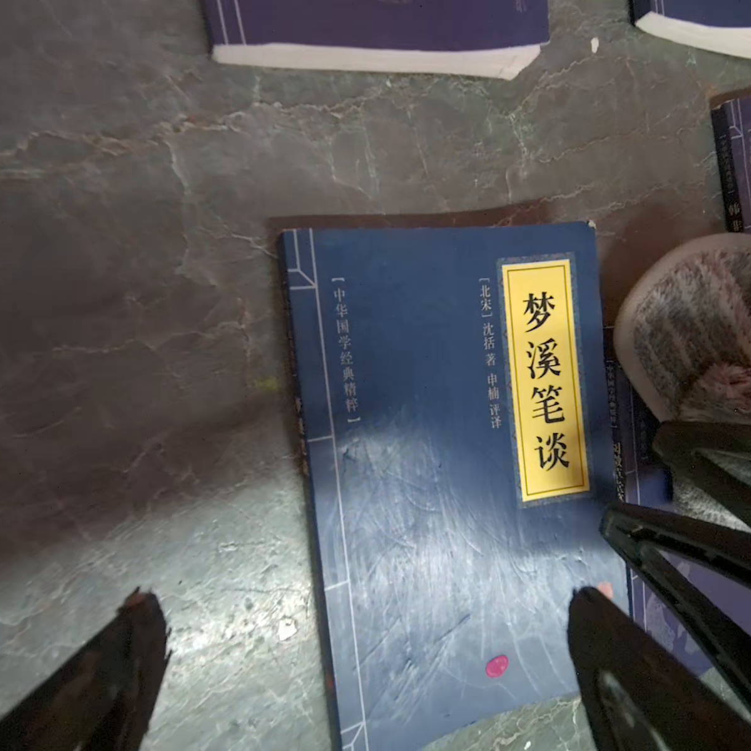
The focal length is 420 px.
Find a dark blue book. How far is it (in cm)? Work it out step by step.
Pixel: (445, 326)
Edges: (436, 229), (489, 715)
Size in the image = √((489 − 436)² + (715 − 229)²) = 489 px
Physical size ≈ 19.0 cm
Depth = focal length × physical size ÷ size in the image = 420 × 19.0 ÷ 489 = 16.3 cm
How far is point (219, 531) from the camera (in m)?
0.14
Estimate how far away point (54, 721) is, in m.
0.06
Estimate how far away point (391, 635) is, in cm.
16.5
